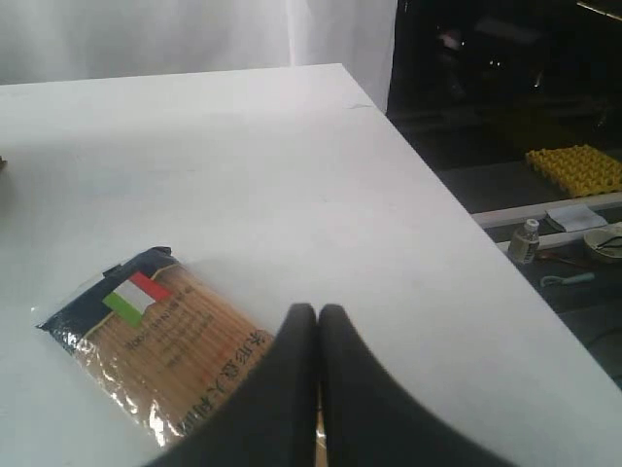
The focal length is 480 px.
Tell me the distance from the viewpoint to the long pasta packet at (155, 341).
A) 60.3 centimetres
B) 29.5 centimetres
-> B
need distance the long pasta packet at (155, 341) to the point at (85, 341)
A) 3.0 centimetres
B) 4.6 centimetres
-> B
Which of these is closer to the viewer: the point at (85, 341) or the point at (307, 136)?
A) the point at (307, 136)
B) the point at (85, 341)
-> B
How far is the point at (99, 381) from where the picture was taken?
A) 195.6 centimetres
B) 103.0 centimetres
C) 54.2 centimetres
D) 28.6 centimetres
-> D
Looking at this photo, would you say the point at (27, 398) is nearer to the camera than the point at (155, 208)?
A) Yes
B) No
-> A
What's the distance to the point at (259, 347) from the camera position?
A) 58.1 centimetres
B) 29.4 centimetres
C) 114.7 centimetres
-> B
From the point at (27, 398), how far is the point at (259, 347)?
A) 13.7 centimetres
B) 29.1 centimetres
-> A
